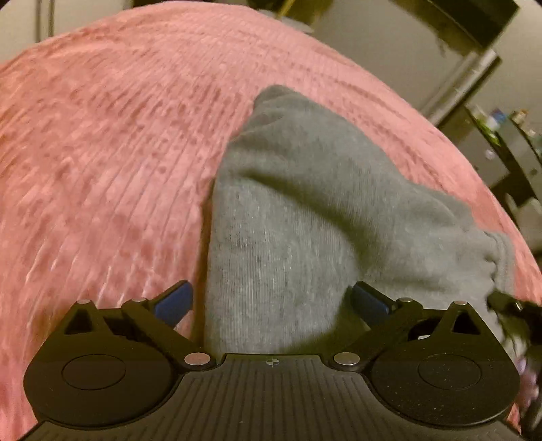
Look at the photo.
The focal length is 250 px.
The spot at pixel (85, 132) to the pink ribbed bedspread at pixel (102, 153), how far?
~0.032m
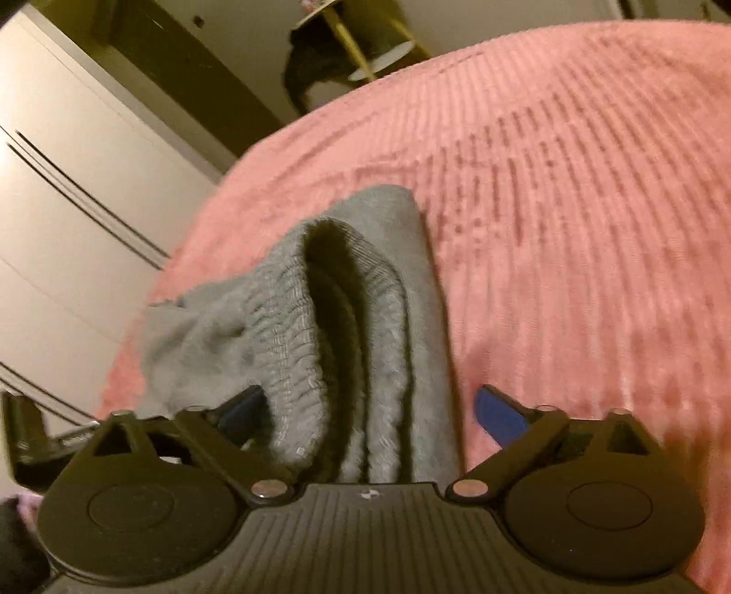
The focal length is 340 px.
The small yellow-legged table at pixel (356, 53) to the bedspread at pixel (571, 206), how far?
~1.652m
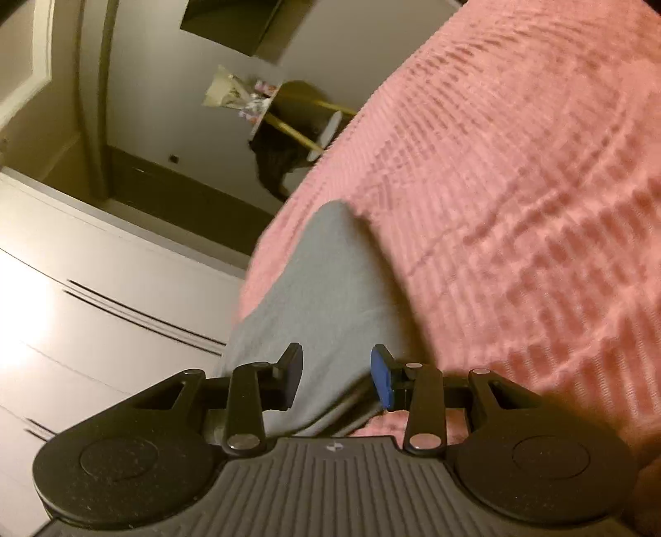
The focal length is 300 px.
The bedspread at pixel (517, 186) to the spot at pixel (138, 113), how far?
~3.007m
